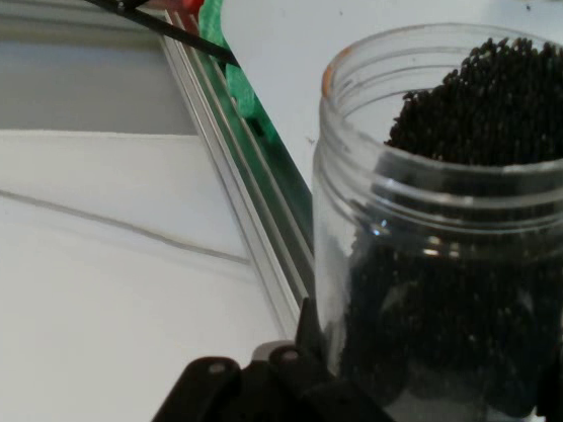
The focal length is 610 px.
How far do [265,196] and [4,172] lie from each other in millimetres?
330

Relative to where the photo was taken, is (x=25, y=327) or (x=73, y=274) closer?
(x=25, y=327)

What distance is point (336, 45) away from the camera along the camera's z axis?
56.9cm

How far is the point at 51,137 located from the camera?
862 mm

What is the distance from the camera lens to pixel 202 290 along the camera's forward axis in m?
0.759

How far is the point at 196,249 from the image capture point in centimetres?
79.7

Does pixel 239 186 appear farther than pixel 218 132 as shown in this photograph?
No

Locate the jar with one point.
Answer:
[466, 228]

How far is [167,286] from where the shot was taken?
0.748 meters

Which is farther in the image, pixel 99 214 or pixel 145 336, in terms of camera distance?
pixel 99 214

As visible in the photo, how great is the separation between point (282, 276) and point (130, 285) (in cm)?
18.3

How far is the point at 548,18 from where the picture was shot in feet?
1.187

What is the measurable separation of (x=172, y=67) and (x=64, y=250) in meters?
0.440

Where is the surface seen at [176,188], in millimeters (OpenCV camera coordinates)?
(-148, -32, 871)

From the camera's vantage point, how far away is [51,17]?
1.046 m

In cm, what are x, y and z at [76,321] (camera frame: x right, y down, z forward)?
(-22.3, 12.1, 67.5)

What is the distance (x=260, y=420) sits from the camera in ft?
0.442

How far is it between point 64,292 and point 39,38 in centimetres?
50.7
